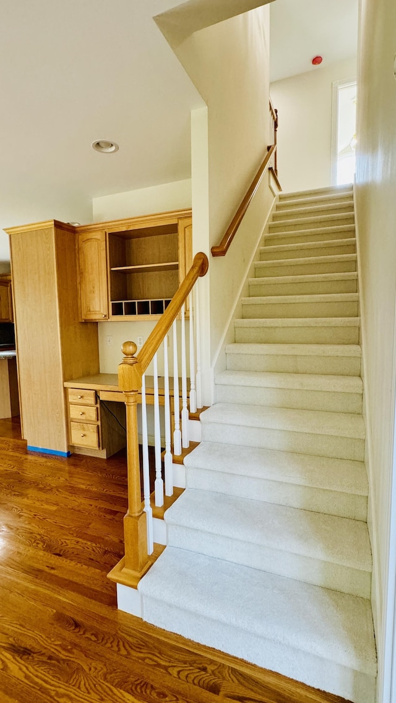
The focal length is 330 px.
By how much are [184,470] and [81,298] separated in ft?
7.37

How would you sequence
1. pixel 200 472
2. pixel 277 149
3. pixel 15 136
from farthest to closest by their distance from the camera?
1. pixel 277 149
2. pixel 15 136
3. pixel 200 472

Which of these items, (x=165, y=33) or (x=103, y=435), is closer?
(x=165, y=33)

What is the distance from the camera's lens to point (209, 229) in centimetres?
220

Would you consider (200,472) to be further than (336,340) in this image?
No

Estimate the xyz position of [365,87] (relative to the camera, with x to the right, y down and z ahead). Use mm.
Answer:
(1078, -1695, 2143)

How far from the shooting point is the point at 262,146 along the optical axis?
3.74 metres

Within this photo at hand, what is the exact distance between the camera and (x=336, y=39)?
4773 mm

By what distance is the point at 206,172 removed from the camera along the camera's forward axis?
7.07 feet

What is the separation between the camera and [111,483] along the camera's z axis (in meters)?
2.82

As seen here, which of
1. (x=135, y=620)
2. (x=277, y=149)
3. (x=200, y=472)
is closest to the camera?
(x=135, y=620)

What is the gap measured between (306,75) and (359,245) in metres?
4.55

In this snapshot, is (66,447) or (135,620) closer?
(135,620)

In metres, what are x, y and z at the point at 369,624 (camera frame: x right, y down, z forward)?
(0.62, 0.99, 1.21)

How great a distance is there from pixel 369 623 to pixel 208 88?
2.88 m

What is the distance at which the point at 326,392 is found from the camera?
6.59 feet

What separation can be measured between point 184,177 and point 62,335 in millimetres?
1916

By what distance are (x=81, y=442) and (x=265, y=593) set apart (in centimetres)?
240

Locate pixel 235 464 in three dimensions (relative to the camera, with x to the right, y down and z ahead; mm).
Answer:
(199, 599, 1777)

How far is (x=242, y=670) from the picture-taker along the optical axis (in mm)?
1283

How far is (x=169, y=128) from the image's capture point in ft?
7.61

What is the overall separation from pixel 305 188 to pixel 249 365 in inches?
169

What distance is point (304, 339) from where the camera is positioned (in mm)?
2484
